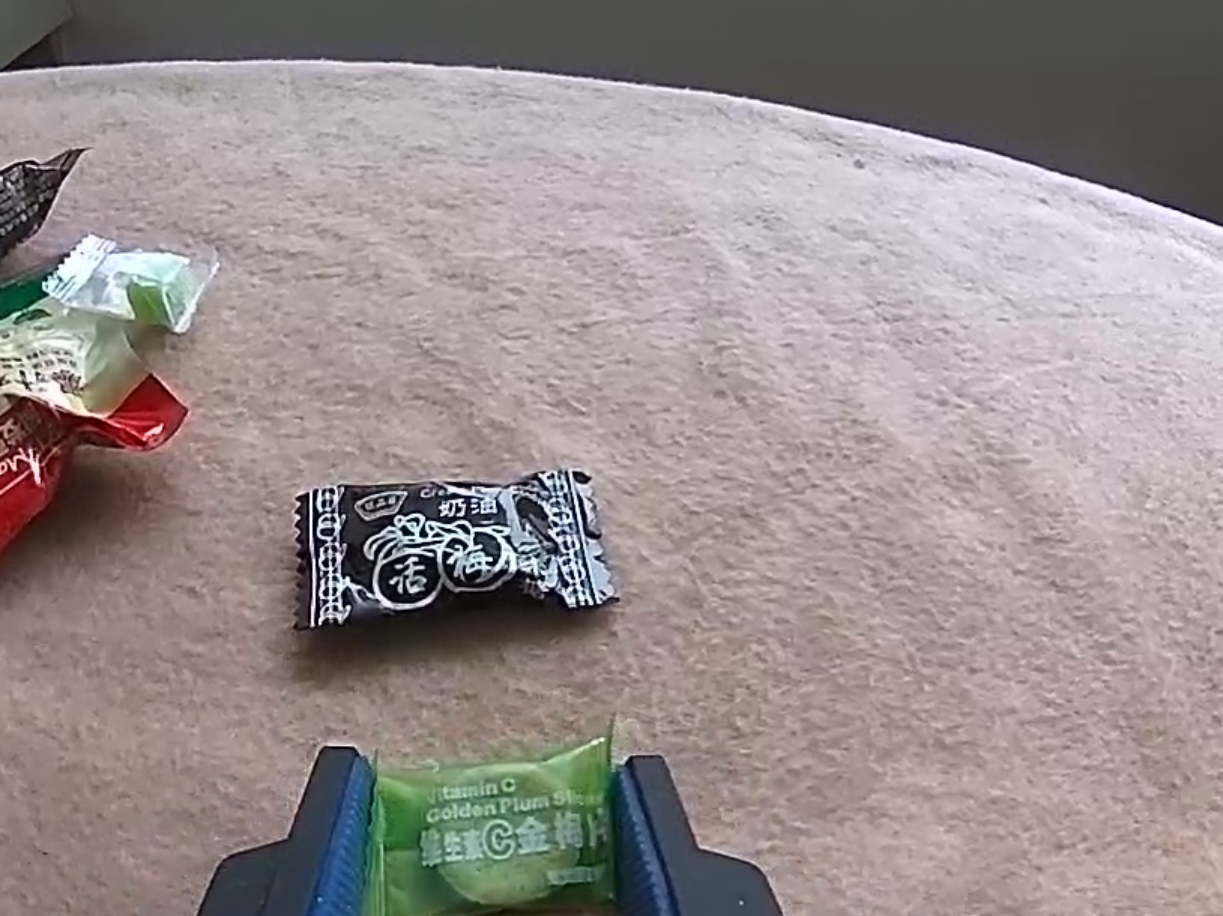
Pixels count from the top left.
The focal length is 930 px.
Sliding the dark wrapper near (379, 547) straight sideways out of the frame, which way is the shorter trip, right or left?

left

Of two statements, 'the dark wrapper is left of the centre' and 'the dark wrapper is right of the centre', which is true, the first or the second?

the first

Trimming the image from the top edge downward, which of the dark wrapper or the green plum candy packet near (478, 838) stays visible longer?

the green plum candy packet

